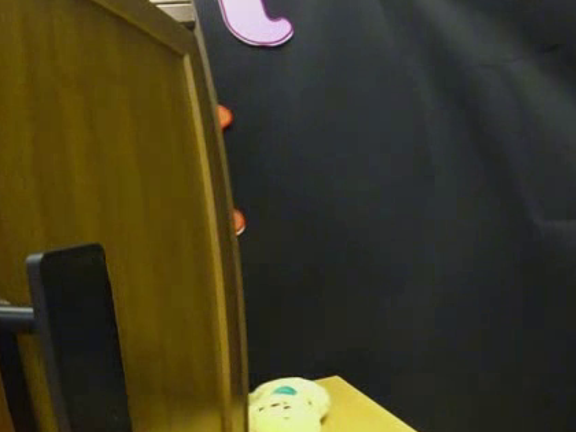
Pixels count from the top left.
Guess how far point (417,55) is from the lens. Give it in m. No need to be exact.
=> 1.00m
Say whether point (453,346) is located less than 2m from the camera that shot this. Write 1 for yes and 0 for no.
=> 1
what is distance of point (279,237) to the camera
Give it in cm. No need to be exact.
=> 92cm
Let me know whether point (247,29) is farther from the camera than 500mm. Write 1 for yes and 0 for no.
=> 1
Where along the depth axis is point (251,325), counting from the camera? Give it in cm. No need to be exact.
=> 90cm
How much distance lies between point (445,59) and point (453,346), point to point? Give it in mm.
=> 745mm
